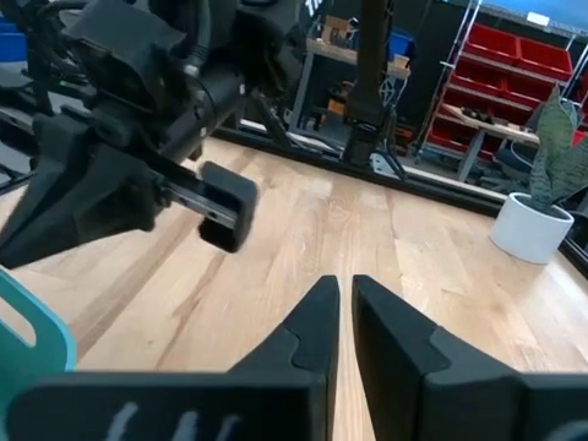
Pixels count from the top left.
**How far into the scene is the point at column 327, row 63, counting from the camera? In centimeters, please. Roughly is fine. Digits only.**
281

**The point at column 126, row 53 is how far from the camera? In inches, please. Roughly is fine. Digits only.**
8

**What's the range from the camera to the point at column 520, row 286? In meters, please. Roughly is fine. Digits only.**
0.49

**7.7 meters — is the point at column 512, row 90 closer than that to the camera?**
Yes.

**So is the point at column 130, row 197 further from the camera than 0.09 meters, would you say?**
Yes.

